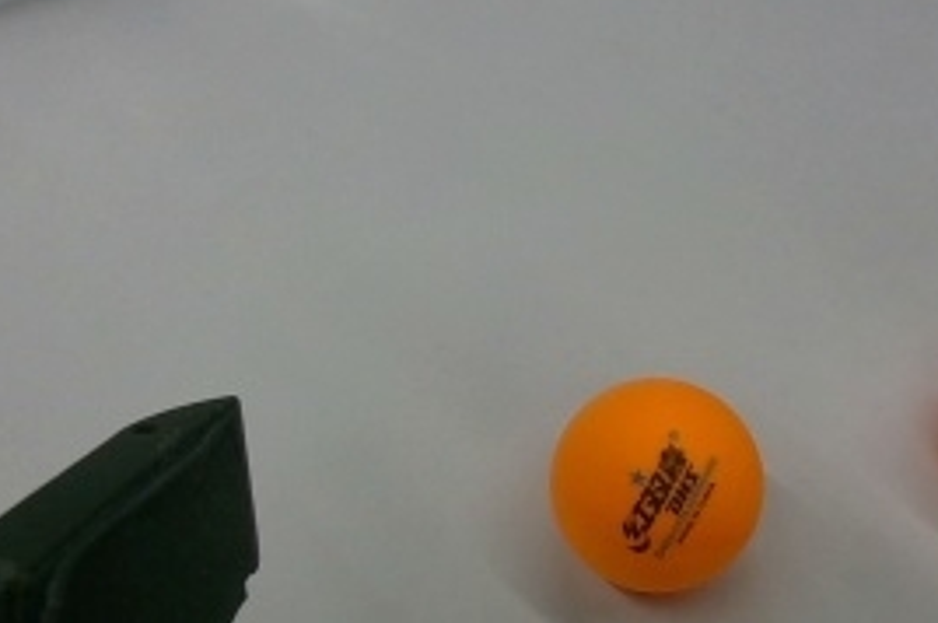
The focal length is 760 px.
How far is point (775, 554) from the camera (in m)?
0.16
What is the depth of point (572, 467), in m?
0.13
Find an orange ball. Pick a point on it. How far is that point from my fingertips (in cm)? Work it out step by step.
Where the fingertips would meet: pixel (615, 421), depth ≈ 11.2 cm
Orange ball: pixel (656, 463), depth ≈ 12.6 cm
Forward = object depth − fingertip depth = 12.6 − 11.2 = 1.4 cm
Right of the fingertips ≈ 0.8 cm
Down from the fingertips ≈ 0.8 cm
Straight-line distance = √(forward² + right² + down²) = √(1.4² + 0.8² + 0.8²) = 1.8 cm
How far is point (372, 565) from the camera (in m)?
0.15
